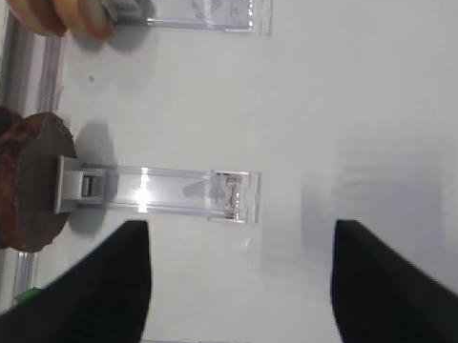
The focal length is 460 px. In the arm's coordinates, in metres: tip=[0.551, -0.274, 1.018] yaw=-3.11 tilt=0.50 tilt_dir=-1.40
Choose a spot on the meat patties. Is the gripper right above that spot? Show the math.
Meat patties: at (6, 180)
Spot straight below the gripper: (262, 224)
Offset right in the picture: about -0.141 m
Offset up in the picture: about 0.027 m
Picture right, in the arm's axes = (cos(yaw), sin(yaw)) = (cos(-3.11), sin(-3.11)) = (-1.000, -0.032)
Picture up, in the arm's axes = (-sin(yaw), cos(yaw)) = (0.032, -1.000)
Move = offset right * picture right + offset up * picture up = -0.141 * (-1.000, -0.032) + 0.027 * (0.032, -1.000) = (0.142, -0.022) m
Target = tip + move = (0.551, -0.274) + (0.142, -0.022) = (0.693, -0.296) m
Length of the move = sqrt(0.142^2 + (-0.022)^2) = 0.144 m
Lined up (within 0.02 m)? 0.144 >= 0.02, so no
